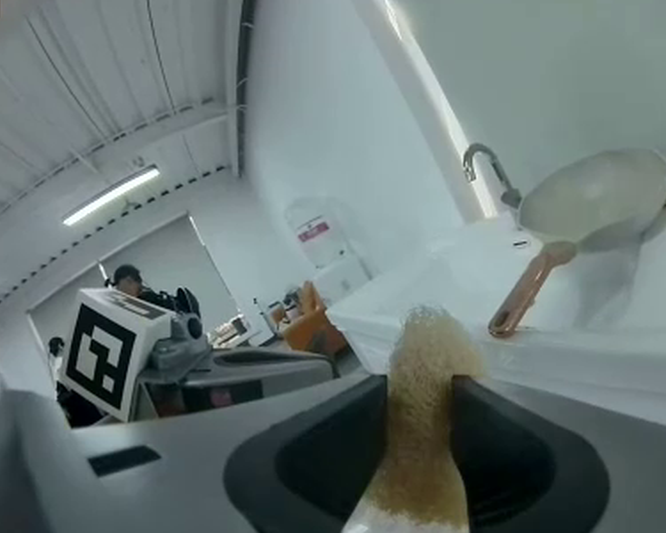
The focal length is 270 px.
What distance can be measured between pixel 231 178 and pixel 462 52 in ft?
13.308

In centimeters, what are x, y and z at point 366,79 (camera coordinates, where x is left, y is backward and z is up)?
(-8.9, -89.5, 71.2)

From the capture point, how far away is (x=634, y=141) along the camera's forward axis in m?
0.333

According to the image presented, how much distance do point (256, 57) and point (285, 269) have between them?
2.884 meters

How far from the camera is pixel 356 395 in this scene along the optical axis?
0.093m

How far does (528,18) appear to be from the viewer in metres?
0.409

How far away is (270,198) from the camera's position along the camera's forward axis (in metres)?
3.252

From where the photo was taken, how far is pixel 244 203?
4147 millimetres

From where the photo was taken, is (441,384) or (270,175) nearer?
(441,384)

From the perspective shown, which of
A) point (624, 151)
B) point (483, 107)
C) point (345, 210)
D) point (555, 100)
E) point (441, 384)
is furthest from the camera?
point (345, 210)

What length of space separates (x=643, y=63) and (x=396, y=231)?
43.71 inches

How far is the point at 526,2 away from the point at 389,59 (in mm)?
486

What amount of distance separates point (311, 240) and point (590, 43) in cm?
160.9

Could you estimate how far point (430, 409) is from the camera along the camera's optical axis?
0.340 feet

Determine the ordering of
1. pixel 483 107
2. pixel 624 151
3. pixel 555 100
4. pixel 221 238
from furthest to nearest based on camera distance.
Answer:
pixel 221 238, pixel 483 107, pixel 555 100, pixel 624 151

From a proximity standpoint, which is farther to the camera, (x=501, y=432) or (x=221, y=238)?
(x=221, y=238)

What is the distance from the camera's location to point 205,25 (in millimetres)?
1587

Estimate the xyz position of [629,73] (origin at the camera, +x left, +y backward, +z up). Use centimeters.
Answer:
(-63.1, -27.0, 44.3)

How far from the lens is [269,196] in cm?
328.9

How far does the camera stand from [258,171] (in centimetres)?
323.8

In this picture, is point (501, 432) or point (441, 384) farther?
point (441, 384)

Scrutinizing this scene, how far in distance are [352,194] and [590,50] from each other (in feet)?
4.025

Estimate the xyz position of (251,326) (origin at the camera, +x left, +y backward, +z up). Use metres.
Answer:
(1.203, -4.065, -0.860)
